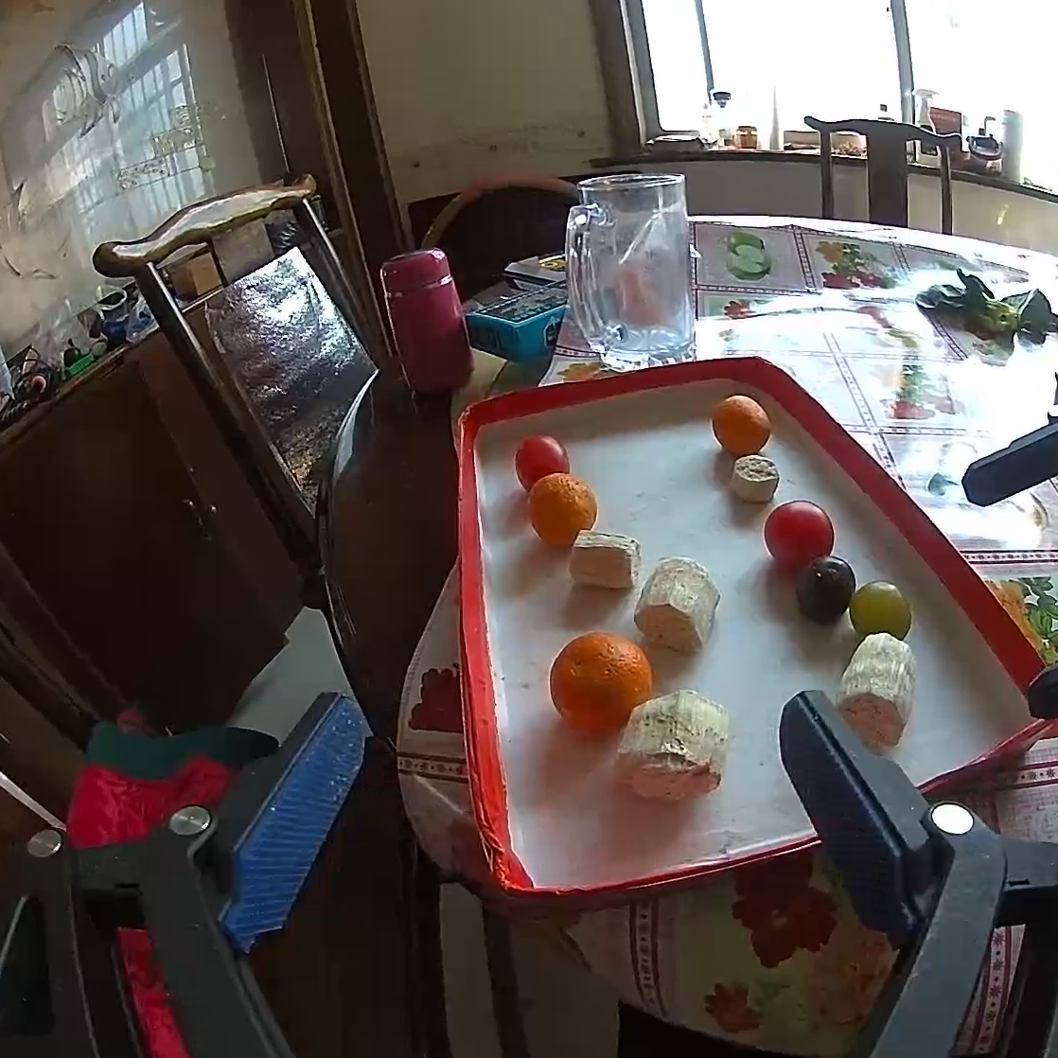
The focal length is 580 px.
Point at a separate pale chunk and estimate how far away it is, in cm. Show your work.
Position in the image: (607, 560)
Endpoints: (570, 556), (638, 564)
Span in pixels = sqrt((638 - 570)**2 + (564 - 556)**2) = 68 px
Real span ~ 3.0 cm
Distance = focal length * real span / span in pixels = 580 * 3.0 / 68 = 25.6 cm
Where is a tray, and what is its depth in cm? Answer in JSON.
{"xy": [559, 829], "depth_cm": 18.0}
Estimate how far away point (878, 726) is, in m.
0.174
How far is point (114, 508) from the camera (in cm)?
83.0
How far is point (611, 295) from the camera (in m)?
0.404
